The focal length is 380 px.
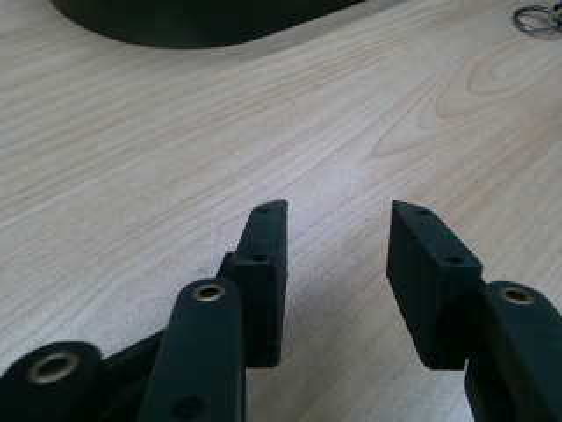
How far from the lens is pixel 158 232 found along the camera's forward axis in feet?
0.43

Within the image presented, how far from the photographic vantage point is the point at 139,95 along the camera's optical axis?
16.9cm

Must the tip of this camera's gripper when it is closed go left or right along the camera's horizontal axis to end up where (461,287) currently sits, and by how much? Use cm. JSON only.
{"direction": "right", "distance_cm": 1.8}

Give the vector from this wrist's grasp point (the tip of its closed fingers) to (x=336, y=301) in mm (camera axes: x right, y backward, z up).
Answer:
(2, -9, -21)

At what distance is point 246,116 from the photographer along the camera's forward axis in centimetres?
16.6

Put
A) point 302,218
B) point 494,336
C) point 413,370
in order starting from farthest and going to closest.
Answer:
point 302,218 > point 413,370 > point 494,336

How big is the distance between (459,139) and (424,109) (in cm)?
2.3

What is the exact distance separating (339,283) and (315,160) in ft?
0.18

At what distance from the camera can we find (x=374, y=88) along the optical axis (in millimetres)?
184

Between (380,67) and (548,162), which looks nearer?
(548,162)

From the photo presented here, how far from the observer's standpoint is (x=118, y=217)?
0.440ft

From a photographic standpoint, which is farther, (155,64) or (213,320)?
(155,64)

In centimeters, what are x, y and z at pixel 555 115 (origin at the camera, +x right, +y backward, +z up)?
(13.9, -18.4, 4.8)

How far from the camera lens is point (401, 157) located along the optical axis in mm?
159

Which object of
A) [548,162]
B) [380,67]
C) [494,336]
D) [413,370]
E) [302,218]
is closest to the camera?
[494,336]

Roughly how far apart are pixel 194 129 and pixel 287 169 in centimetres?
4.3

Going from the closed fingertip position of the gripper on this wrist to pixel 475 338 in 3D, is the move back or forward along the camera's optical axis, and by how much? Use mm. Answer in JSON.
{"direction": "back", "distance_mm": 43}

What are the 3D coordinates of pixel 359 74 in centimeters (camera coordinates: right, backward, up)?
(3.9, -19.0, 6.9)

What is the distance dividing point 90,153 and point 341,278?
4.14 inches

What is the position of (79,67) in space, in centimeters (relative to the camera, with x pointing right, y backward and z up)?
(-9.0, -17.6, 6.5)

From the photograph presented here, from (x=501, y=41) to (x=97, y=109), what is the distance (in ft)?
0.74

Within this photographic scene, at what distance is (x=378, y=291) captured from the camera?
0.12m

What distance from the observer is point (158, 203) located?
0.454ft

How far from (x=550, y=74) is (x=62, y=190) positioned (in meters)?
0.25

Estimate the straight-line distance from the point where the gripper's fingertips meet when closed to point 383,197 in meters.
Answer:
0.04

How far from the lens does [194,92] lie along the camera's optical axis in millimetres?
173

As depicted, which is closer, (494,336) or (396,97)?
(494,336)
